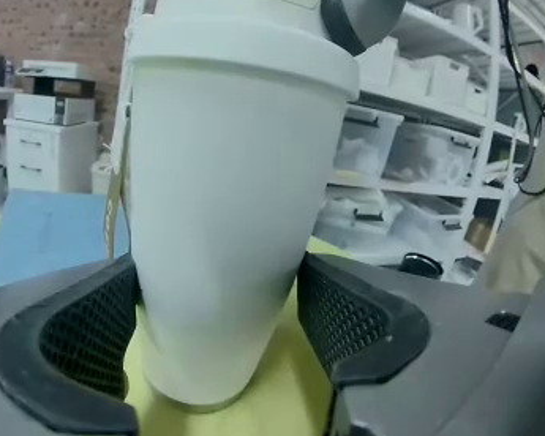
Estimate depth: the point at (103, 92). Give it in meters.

1.202 meters.

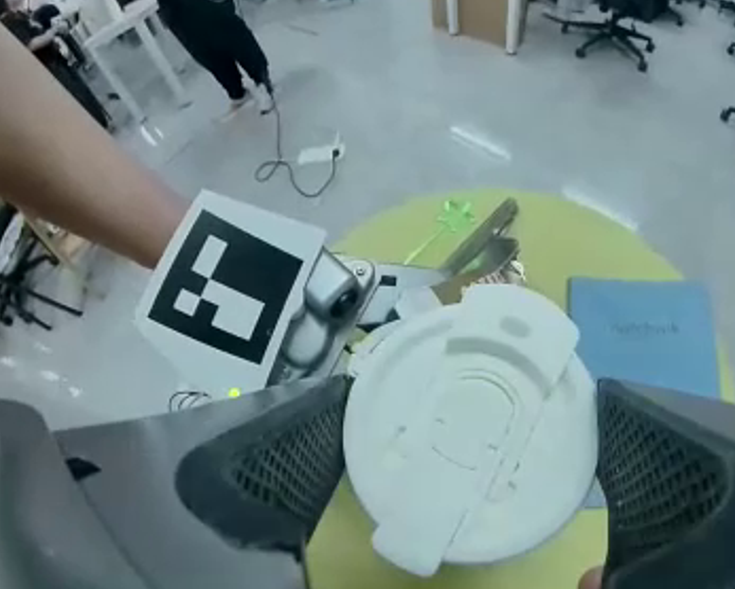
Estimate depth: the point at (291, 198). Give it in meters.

1.389 meters.

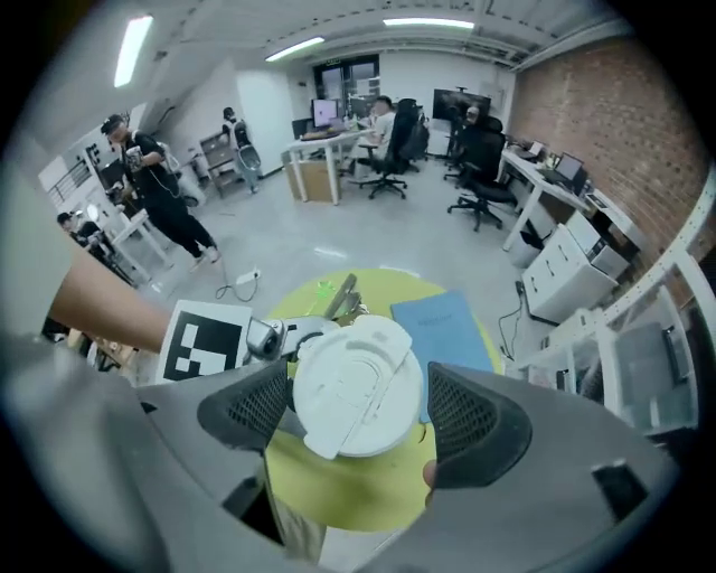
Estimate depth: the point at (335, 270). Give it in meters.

1.317 meters.

